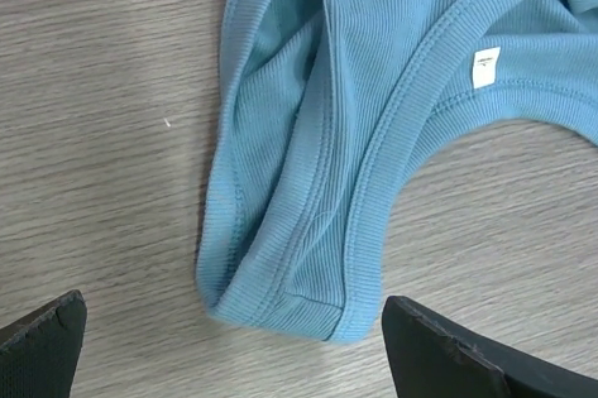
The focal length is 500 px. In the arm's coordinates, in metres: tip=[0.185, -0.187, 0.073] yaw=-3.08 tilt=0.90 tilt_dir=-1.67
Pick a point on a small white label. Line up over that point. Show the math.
Small white label: at (483, 73)
Going straight down, the gripper lands at: (219, 296)
Gap right in the picture: about 0.117 m
Gap up in the picture: about 0.095 m
Picture right, in the arm's axes = (cos(yaw), sin(yaw)) = (cos(-3.08), sin(-3.08)) = (-0.998, -0.062)
Picture up, in the arm's axes = (-sin(yaw), cos(yaw)) = (0.062, -0.998)
Move = gap right * picture right + gap up * picture up = 0.117 * (-0.998, -0.062) + 0.095 * (0.062, -0.998) = (-0.111, -0.102) m
Goal = tip + move = (0.185, -0.187) + (-0.111, -0.102) = (0.074, -0.289) m
Length of the move = sqrt((-0.111)^2 + (-0.102)^2) = 0.151 m
Lined up already (within 0.02 m)? 0.151 >= 0.02, so no
